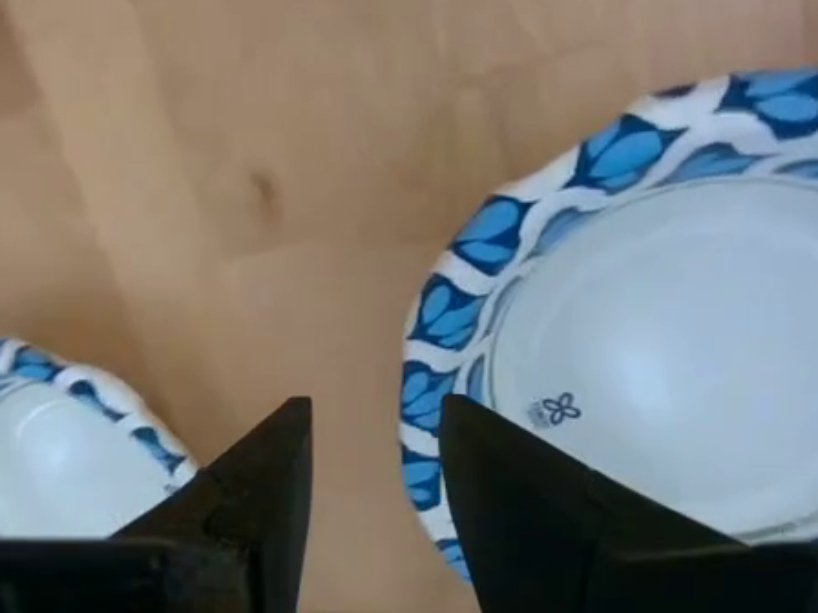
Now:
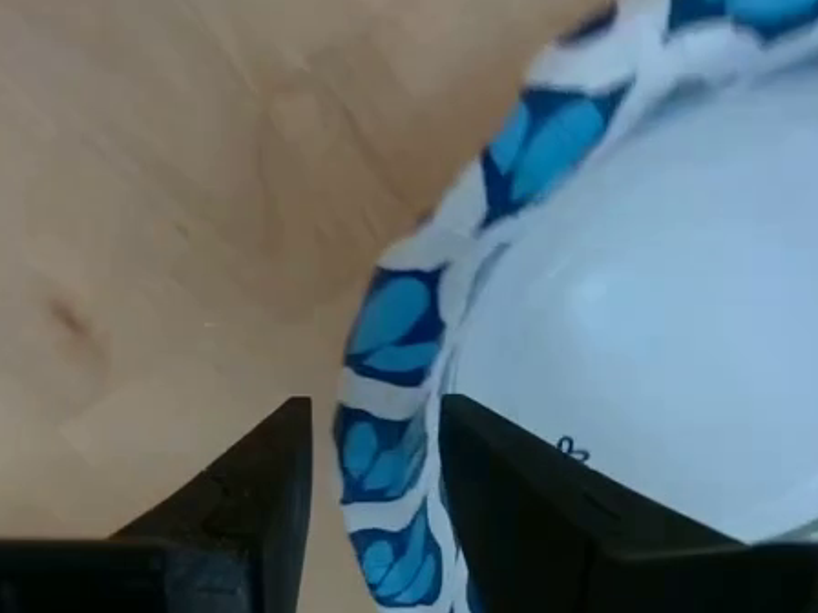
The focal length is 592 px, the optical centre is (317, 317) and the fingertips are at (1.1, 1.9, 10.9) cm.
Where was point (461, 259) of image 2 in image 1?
[546, 202]
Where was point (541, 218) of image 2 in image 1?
[596, 217]
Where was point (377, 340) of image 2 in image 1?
[475, 235]
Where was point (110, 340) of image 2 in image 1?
[286, 212]
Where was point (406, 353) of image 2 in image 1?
[490, 248]
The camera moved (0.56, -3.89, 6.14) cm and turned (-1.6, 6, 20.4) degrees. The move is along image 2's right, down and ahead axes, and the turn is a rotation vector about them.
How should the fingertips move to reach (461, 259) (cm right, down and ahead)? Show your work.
In image 1: (546, 202)
Lens distortion: small
Corrected for the turn = (546, 202) rotated by (1.6, -6, -20.4) degrees = (425, 128)
Shift in y = 128 - 259 = -131 px
Pixels from centre = 128 - 317 = -189 px
Depth = (focal length * move down - pixels from centre * move ahead) / shift = (592 * (-3.89) - (-189) * 6.14) / (-131) = (-2302.88 - (-1160.46)) / (-131) = -1142.42 / (-131) = 8.7 cm
Right of the camera = (x - centre x) * depth / focal length = (461 - 317) * 8.7 / 592 = 2.1 cm
Down from the camera = (y - centre y) * depth / focal length = (259 - 317) * 8.7 / 592 = -0.9 cm
From the fingertips = (right, down, depth) - fingertips = (2.1, -0.9, 8.7) - (1.1, 1.9, 10.9) = (1.0, -2.8, -2.2) cm
If I closed now, would that point be between the fingertips? no
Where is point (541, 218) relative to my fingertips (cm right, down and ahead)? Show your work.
In image 1: (596, 217)
Lens distortion: small
Corrected for the turn = (596, 217) rotated by (1.6, -6, -20.4) degrees = (474, 127)
Shift in y = 127 - 218 = -91 px
Pixels from centre = 127 - 317 = -190 px
Depth = (focal length * move down - pixels from centre * move ahead) / shift = (592 * (-3.89) - (-190) * 6.14) / (-91) = (-2302.88 - (-1166.6)) / (-91) = -1136.28 / (-91) = 12.5 cm
Right of the camera = (x - centre x) * depth / focal length = (541 - 317) * 12.5 / 592 = 4.7 cm
Down from the camera = (y - centre y) * depth / focal length = (218 - 317) * 12.5 / 592 = -2.1 cm
From the fingertips = (right, down, depth) - fingertips = (4.7, -2.1, 12.5) - (1.1, 1.9, 10.9) = (3.6, -4.0, 1.6) cm
If I closed now, would that point be between the fingertips? no
